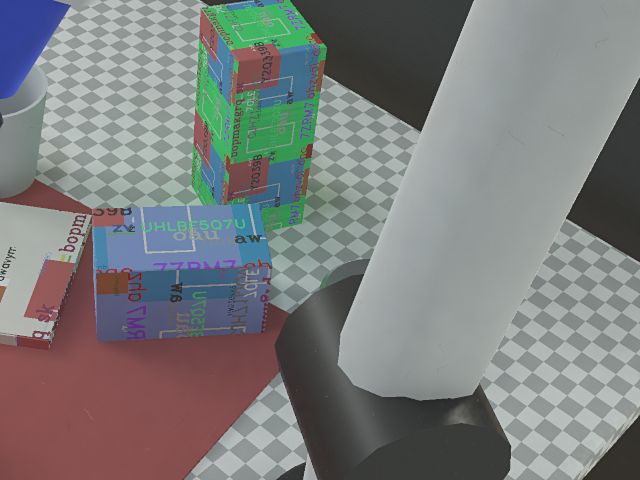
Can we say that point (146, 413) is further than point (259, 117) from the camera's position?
No

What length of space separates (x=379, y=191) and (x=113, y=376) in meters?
0.31

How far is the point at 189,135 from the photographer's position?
3.502 ft

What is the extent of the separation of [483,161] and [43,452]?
42.5 centimetres

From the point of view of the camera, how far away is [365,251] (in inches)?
38.62

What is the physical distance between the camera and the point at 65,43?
115.1 cm

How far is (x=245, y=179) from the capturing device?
93.2cm

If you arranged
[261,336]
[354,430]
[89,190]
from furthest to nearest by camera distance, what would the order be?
[89,190] → [261,336] → [354,430]

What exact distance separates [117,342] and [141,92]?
1.043ft

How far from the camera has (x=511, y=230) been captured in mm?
521

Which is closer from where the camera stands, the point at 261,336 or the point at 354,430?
the point at 354,430

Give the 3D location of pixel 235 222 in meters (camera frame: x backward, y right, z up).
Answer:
(-0.876, -0.063, 0.013)

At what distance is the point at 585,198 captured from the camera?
1071 millimetres

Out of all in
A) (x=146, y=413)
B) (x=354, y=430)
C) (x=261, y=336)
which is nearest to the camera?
(x=354, y=430)

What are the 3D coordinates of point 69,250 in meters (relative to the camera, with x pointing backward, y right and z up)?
(-0.922, -0.195, -0.008)

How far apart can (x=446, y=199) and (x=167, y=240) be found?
0.37 m

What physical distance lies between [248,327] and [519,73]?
454 millimetres

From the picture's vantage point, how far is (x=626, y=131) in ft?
3.31

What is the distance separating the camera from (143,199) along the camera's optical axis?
3.269 ft

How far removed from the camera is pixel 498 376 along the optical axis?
89.5 cm

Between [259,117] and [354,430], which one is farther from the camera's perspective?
[259,117]

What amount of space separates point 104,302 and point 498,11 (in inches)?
17.82

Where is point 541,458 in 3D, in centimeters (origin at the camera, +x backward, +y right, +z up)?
(-84.2, 15.8, -15.6)
